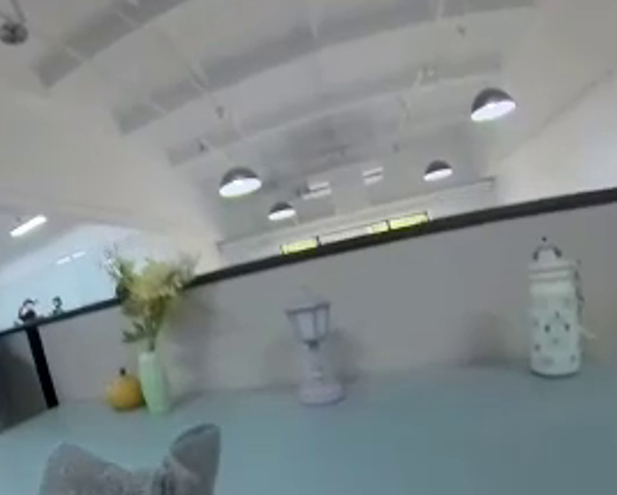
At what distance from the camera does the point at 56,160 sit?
2.95 meters

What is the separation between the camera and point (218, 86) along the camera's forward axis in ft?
13.96

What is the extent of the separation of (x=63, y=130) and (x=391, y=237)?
153.22 inches

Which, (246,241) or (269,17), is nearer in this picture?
(269,17)

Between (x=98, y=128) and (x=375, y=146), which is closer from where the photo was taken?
(x=98, y=128)

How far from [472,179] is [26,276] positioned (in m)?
7.59

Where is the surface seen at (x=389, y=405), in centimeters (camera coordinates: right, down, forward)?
(13.0, 22.4, 50.1)

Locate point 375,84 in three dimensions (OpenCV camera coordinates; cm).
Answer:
(103.3, -230.5, 519.1)

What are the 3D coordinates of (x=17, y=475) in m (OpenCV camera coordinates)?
(-0.412, 0.336, 0.317)

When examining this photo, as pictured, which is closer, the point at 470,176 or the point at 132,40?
the point at 132,40

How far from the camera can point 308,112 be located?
17.270ft

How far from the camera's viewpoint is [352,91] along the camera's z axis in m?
5.21

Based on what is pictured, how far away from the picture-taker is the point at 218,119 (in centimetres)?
493.4

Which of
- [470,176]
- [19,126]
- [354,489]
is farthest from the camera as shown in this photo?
[470,176]

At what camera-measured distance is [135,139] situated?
456.9cm

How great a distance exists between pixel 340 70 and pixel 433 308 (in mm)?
4826

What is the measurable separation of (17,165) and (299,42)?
3435mm

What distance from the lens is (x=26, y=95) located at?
8.776 feet

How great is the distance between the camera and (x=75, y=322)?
732 millimetres

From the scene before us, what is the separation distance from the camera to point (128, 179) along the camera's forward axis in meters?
4.24

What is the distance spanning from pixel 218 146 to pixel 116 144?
5.540 feet

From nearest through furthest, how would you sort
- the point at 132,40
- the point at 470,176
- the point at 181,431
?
1. the point at 181,431
2. the point at 132,40
3. the point at 470,176

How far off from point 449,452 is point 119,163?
473.5 cm
